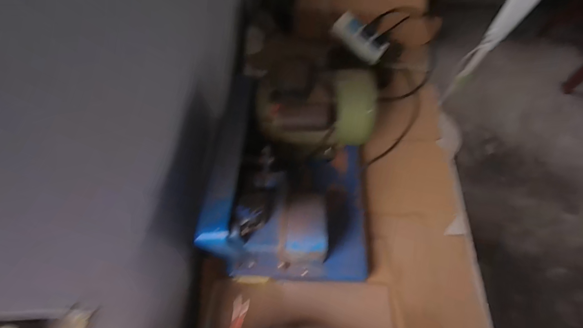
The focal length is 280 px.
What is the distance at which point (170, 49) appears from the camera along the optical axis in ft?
1.181

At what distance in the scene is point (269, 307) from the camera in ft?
1.775

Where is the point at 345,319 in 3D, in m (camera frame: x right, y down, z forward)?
(0.105, 0.304, 0.550)

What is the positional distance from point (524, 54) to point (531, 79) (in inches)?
7.19

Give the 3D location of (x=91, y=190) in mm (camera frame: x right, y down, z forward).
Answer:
(-193, 26, 271)

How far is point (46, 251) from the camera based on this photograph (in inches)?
9.87

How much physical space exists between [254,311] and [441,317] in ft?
1.176

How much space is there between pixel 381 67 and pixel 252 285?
63.6 cm

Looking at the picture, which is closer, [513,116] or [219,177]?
[219,177]

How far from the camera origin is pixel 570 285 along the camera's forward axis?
1.189 m

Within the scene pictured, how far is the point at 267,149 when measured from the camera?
0.527 meters

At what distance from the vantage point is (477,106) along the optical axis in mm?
1935

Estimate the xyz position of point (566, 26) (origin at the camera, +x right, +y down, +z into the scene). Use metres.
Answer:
(1.556, -0.780, 1.594)

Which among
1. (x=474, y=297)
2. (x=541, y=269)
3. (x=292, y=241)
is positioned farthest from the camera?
(x=541, y=269)

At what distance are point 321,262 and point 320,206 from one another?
0.452 feet

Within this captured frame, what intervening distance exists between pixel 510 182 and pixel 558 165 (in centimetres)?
36.4

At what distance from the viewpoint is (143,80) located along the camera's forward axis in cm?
31.9

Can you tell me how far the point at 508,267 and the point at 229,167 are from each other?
4.606 feet

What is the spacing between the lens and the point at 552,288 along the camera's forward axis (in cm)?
120.3

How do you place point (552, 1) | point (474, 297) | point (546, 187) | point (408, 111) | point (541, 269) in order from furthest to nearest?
1. point (552, 1)
2. point (546, 187)
3. point (541, 269)
4. point (408, 111)
5. point (474, 297)

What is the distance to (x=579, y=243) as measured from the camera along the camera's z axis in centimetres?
125.2

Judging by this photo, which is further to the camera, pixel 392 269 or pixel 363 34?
pixel 363 34

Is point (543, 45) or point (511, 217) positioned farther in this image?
point (543, 45)
